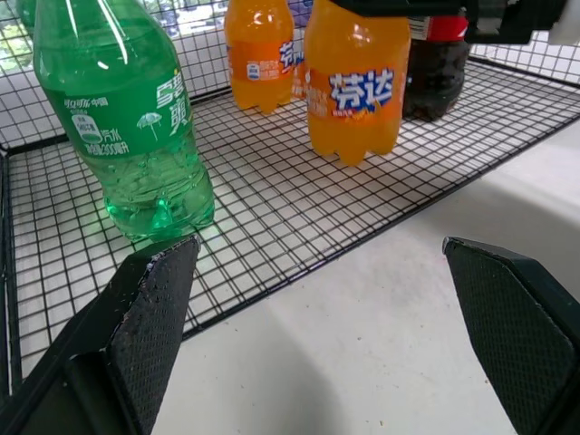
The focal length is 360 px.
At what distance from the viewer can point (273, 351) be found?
0.16 metres

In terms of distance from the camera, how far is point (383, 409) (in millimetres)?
140

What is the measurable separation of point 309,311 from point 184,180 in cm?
9.8

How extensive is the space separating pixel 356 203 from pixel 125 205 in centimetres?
14.1

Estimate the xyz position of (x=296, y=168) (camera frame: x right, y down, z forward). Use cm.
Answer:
(0.6, -3.9, 27.6)

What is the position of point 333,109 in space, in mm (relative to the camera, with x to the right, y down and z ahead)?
(27, -68, 222)

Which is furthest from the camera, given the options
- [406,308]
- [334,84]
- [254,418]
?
[334,84]

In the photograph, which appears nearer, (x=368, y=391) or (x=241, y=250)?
(x=368, y=391)

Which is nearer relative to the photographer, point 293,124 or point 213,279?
point 213,279

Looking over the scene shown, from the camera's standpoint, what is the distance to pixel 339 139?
0.23 metres

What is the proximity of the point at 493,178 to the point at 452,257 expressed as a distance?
18.4 cm

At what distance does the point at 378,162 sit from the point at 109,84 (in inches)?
7.52

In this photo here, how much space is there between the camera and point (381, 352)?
0.16 metres

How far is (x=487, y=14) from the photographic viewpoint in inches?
5.63

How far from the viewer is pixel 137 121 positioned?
0.16 metres

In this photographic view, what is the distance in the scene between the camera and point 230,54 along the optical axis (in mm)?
319

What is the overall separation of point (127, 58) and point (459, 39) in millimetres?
242

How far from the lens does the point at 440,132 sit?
0.994ft

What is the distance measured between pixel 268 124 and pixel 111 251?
181 millimetres

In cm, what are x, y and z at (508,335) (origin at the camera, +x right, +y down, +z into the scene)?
(4.5, 2.4, 7.3)

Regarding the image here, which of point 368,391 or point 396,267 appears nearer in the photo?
point 368,391

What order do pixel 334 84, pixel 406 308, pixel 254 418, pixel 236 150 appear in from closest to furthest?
pixel 254 418
pixel 406 308
pixel 334 84
pixel 236 150

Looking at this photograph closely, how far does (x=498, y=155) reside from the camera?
0.891 feet
